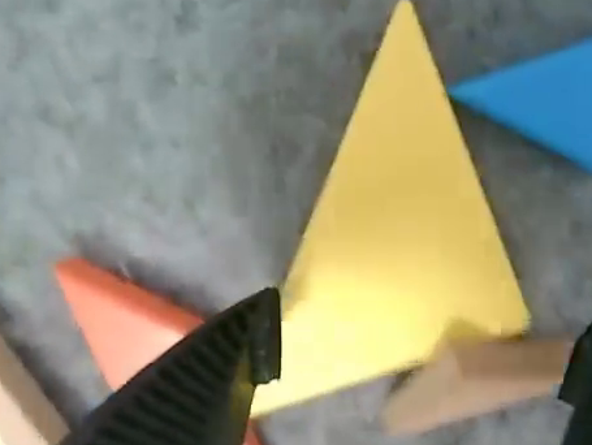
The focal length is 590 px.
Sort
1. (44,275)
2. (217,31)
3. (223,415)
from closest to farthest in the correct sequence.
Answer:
(223,415)
(217,31)
(44,275)

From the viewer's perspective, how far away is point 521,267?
0.125m

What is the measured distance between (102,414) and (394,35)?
8.2 centimetres

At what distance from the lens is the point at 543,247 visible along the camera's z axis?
123 mm

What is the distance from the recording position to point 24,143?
0.132 metres

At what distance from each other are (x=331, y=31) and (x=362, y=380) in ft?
0.259

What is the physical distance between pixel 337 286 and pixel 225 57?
0.053 meters

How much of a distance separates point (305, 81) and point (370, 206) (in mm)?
29

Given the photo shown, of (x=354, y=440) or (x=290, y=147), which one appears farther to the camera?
(x=354, y=440)

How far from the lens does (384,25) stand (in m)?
0.114

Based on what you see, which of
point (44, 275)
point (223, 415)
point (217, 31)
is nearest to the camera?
point (223, 415)

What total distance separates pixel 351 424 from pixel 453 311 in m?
0.041

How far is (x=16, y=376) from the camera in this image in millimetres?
143

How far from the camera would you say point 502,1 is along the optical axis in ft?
0.359

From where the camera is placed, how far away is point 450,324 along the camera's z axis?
0.125 m

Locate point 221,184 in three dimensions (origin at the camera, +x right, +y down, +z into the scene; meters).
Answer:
(-0.016, -0.008, 0.128)

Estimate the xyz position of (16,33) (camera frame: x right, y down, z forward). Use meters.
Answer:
(-0.059, -0.040, 0.125)

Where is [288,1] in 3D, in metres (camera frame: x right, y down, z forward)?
(-0.002, -0.043, 0.115)

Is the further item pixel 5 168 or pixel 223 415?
pixel 5 168

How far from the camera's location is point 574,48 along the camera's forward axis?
0.104 m

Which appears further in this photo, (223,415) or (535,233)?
(535,233)

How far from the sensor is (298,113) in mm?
121

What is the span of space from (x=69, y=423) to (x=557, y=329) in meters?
0.120
